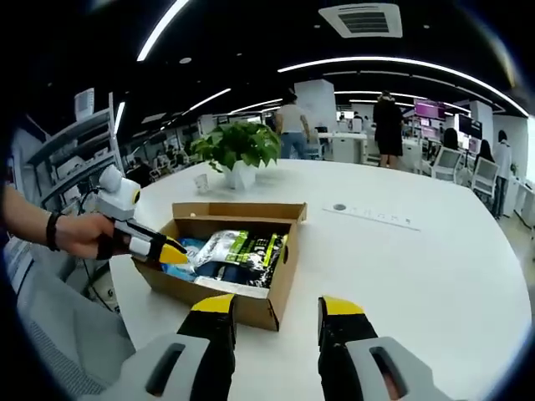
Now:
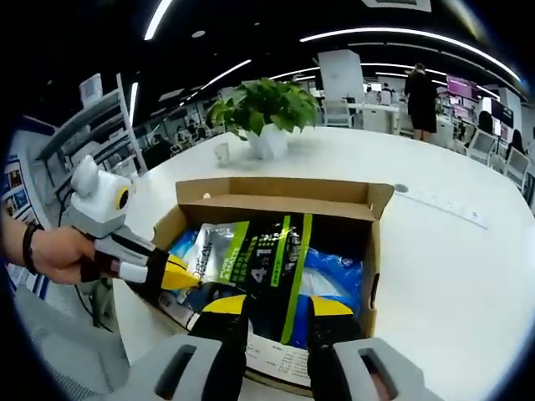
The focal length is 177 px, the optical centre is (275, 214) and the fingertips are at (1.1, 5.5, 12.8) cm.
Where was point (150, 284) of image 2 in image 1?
[151, 259]
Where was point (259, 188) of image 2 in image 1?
[230, 210]
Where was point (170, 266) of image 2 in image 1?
[167, 245]
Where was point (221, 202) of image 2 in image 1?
[203, 218]
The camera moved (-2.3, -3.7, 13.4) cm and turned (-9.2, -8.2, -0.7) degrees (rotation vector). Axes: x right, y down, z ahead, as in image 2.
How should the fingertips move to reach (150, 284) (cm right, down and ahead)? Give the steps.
In image 1: (151, 259)
Lens distortion: too large to triangulate
Depth by eye ≈ 14.2 cm
Right of the camera ≈ -13.0 cm
Down from the camera ≈ 7.3 cm
Offset = (right, down, depth) - fingertips = (-13.0, 7.3, 14.2) - (1.1, 5.5, 12.8) = (-14.1, 1.8, 1.4) cm
Would closing now pinch that exact spot? no
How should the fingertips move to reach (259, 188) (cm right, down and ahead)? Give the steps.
In image 1: (230, 210)
Lens distortion: small
With the camera's turn undone = (230, 210) rotated by (9.2, 8.2, 0.7) degrees = (256, 181)
Parallax in y = 181 - 188 = -7 px, too small to triangulate
Depth by eye ≈ 36.9 cm
Right of the camera = (x - centre x) · depth / focal length = (259 - 275) · 36.9 / 177 = -3.3 cm
Down from the camera = (y - centre y) · depth / focal length = (188 - 214) · 36.9 / 177 = -5.4 cm
Offset = (right, down, depth) - fingertips = (-3.3, -5.4, 36.9) - (1.1, 5.5, 12.8) = (-4.4, -10.9, 24.1) cm
Would closing now pinch that exact spot? no
